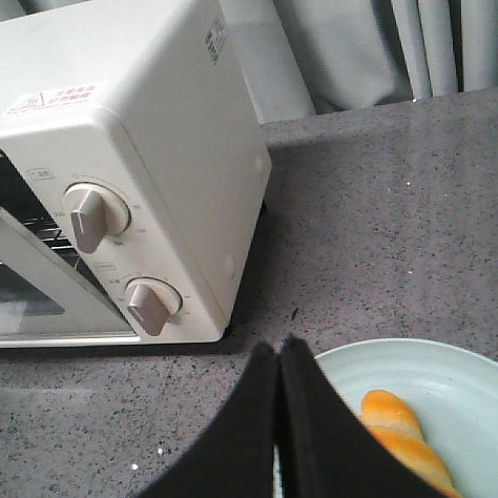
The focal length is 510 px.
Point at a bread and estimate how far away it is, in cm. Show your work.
Pixel: (388, 417)
Endpoints: (366, 396), (451, 481)
Apparent size = √((451 − 366)² + (481 − 396)²) = 120 px
Physical size ≈ 6.2 cm
Depth = focal length × physical size / apparent size = 510 × 6.2 / 120 = 26.4 cm
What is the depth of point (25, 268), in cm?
32.5
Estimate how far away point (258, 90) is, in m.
0.595
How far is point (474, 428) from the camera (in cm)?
28.9
